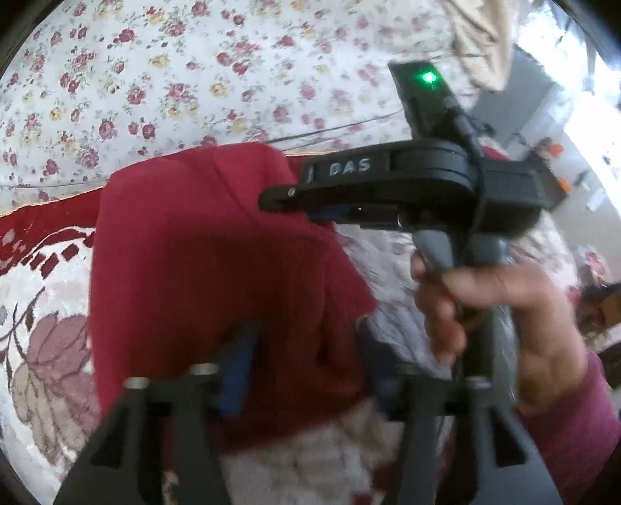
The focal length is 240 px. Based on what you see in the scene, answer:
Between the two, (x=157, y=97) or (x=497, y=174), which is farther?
(x=157, y=97)

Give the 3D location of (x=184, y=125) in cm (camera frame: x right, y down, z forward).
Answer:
(-16.8, -18.5, 25.7)

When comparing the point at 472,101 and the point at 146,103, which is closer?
the point at 146,103

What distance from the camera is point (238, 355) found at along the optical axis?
0.091 metres

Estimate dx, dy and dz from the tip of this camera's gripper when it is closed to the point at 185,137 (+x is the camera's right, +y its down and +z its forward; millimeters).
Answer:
(-169, -206, 138)

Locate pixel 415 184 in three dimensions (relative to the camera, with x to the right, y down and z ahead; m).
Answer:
(0.044, -0.031, 0.087)

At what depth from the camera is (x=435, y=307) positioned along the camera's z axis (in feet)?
0.363

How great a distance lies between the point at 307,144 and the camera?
1.195 ft

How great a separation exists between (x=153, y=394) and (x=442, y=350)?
0.136 m

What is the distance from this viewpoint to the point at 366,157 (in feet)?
0.311

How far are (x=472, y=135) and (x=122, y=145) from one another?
374 millimetres

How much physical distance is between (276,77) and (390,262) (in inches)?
12.36

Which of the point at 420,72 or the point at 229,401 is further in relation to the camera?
the point at 420,72

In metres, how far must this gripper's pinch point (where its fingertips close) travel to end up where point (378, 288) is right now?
0.124

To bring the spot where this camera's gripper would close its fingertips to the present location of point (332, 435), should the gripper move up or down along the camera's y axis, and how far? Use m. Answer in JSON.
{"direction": "down", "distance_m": 0.096}

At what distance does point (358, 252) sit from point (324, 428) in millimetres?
179

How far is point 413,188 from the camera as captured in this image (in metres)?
0.089

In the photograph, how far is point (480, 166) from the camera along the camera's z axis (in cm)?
7.7

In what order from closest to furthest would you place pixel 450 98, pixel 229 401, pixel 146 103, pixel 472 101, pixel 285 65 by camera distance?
pixel 229 401 < pixel 450 98 < pixel 146 103 < pixel 285 65 < pixel 472 101

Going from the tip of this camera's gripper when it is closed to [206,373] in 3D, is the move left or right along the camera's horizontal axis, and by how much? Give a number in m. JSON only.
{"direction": "left", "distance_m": 0.037}

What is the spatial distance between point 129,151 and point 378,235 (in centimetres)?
35.8

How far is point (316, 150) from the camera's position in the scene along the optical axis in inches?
14.91

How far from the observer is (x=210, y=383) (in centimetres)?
7.0

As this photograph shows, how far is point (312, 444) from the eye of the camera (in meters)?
0.135

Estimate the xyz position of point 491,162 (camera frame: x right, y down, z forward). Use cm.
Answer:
(8.1, -4.3, 7.5)

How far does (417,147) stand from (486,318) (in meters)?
0.093

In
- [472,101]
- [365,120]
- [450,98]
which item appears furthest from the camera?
[472,101]
